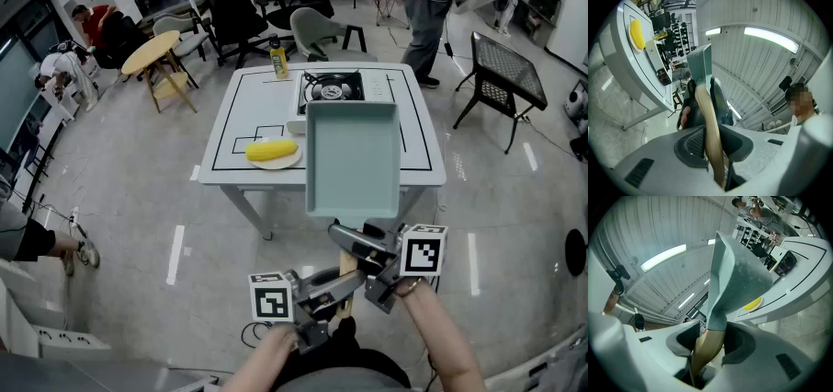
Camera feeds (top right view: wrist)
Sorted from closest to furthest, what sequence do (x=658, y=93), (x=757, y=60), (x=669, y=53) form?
(x=658, y=93), (x=757, y=60), (x=669, y=53)

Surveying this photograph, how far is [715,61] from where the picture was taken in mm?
2920

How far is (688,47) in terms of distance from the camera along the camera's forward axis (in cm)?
252.1

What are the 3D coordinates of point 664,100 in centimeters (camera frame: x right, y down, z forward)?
(-31.8, 2.6, 33.6)

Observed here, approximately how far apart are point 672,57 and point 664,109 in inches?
130.60

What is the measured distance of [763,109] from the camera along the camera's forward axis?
158.0 centimetres

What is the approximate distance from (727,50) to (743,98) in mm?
2044

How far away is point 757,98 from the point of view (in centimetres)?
155.3

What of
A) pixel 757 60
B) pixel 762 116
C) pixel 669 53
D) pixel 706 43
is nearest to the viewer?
pixel 757 60

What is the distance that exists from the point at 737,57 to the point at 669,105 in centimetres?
232.0

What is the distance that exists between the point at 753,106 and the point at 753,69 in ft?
4.38

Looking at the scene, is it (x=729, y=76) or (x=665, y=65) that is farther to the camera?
(x=729, y=76)

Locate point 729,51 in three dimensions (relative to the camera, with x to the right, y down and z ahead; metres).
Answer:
(0.710, -1.743, 1.838)

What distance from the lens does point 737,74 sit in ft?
6.80

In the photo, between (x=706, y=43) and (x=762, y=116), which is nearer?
(x=762, y=116)

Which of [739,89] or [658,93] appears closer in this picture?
[658,93]

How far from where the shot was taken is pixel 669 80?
369mm

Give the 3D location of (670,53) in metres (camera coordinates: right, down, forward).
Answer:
(-1.987, -2.110, 2.067)

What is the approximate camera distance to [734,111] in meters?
2.67

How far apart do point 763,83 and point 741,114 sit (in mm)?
2013

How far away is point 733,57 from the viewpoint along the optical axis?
1845 mm

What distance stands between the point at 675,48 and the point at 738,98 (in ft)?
10.38

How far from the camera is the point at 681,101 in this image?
1.35 m
